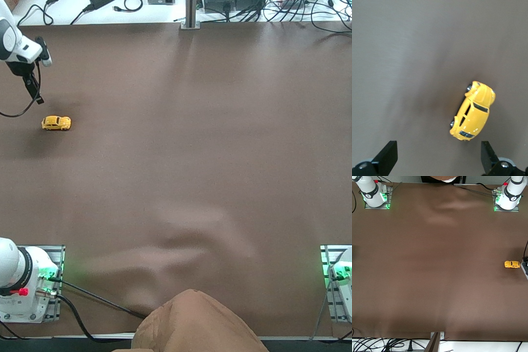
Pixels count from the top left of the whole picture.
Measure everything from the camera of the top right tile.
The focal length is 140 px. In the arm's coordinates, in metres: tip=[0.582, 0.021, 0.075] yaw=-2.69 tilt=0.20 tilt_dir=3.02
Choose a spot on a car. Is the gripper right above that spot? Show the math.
Car: pixel (473, 112)
Spot straight below the gripper: (434, 116)
Error right in the image ≈ 0.060 m
Error up in the image ≈ 0.014 m
Image right, in the arm's axes = (cos(yaw), sin(yaw)) = (cos(-2.69), sin(-2.69)) = (-0.900, -0.436)
Image up, in the arm's axes = (-sin(yaw), cos(yaw)) = (0.436, -0.900)
Move = error right × image right + error up × image up = 0.060 × (-0.900, -0.436) + 0.014 × (0.436, -0.900) = (-0.048, -0.039) m
Goal = tip + move = (0.582, 0.021) + (-0.048, -0.039) = (0.534, -0.018) m
Distance to move = √((-0.048)² + (-0.039)²) = 0.062 m
Lined up (within 0.02 m)? 0.062 ≥ 0.02, so no
